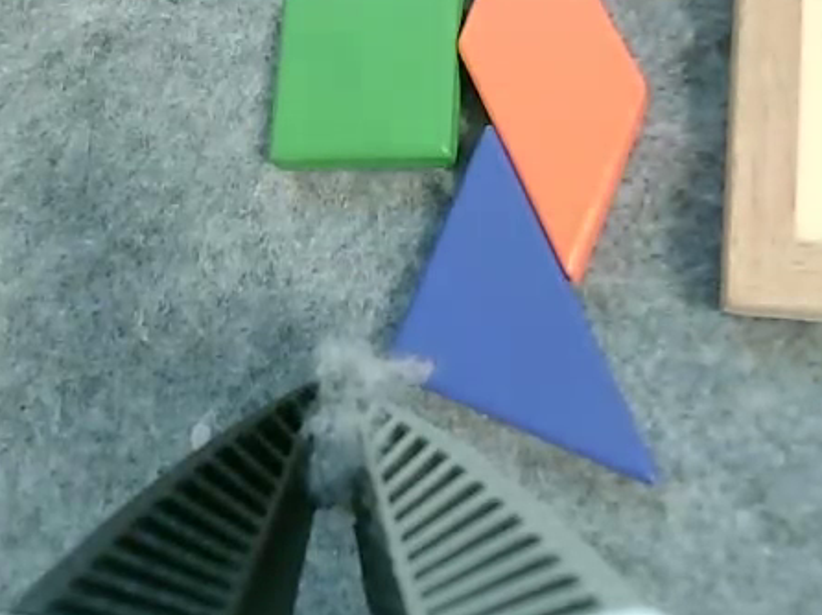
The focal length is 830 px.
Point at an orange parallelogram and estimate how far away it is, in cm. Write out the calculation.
Pixel: (557, 129)
Edge pixels: (486, 113), (627, 45)
Size in the image = sqrt((627 - 486)^2 + (113 - 45)^2) = 157 px
Physical size ≈ 2.6 cm
Distance from the camera = focal length * physical size / size in the image = 830 * 2.6 / 157 = 13.7 cm
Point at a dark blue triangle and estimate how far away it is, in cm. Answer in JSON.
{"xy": [511, 332], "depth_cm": 13.8}
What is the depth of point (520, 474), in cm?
14.2
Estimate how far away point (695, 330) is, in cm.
13.7
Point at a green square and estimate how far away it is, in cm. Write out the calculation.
Pixel: (367, 74)
Edge pixels: (275, 73), (459, 73)
Size in the image = 459 - 275 = 184 px
Physical size ≈ 3.7 cm
Distance from the camera = focal length * physical size / size in the image = 830 * 3.7 / 184 = 16.7 cm
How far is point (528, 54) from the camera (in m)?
0.146
